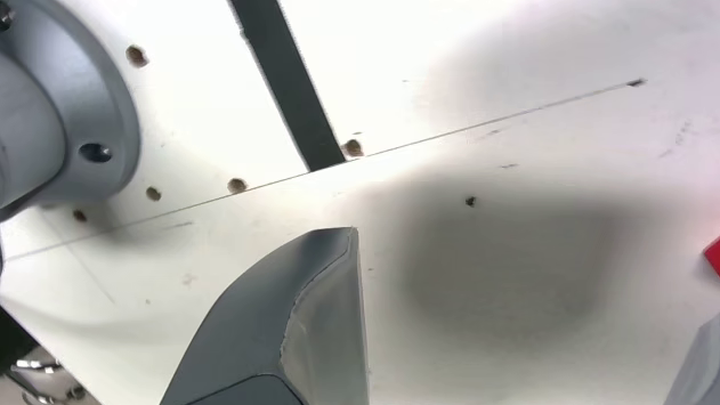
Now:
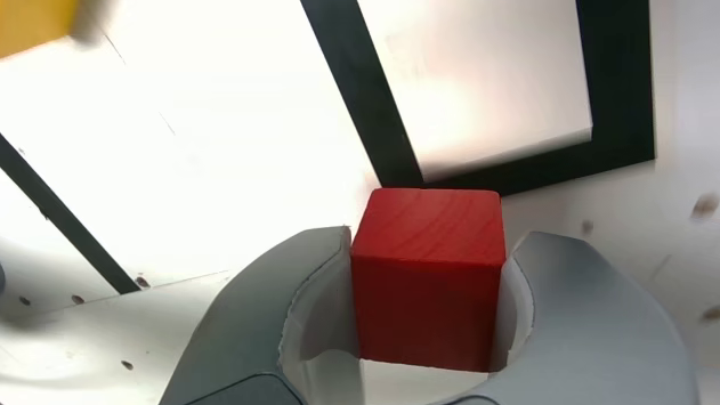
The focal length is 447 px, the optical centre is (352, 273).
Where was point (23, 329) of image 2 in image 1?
[134, 242]
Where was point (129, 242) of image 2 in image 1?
[363, 78]
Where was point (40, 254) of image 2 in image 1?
[208, 112]
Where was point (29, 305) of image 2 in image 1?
[158, 200]
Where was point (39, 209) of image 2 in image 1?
[238, 29]
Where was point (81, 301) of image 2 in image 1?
[241, 188]
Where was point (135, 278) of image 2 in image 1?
[344, 143]
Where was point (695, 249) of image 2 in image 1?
out of view
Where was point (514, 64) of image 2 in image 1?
out of view
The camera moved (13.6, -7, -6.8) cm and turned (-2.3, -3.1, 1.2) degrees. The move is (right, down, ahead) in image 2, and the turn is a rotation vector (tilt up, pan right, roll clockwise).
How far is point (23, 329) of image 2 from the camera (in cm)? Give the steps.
Same point in image 1: (134, 242)
Lens distortion: small
Corrected for the turn = (134, 242) rotated by (2.3, 3.1, -1.2) degrees = (162, 229)
Parallax in x = 162 - 23 = 139 px
Pixels from centre = 162 - 352 = -190 px
Depth = (focal length * move right - pixels from centre * move ahead) / parallax = (447 * 13.6 - (-190) * (-6.8)) / 139 = (6079.2 - 1292) / 139 = 4787.2 / 139 = 34.4 cm
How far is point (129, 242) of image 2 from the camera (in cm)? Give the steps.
Same point in image 1: (363, 78)
Lens distortion: small
Corrected for the turn = (363, 78) rotated by (2.3, 3.1, -1.2) degrees = (383, 55)
Parallax in x = 383 - 129 = 254 px
Pixels from centre = 383 - 352 = 31 px
Depth = (focal length * move right - pixels from centre * move ahead) / parallax = (447 * 13.6 - 31 * (-6.8)) / 254 = (6079.2 - (-210.8)) / 254 = 6290 / 254 = 24.8 cm
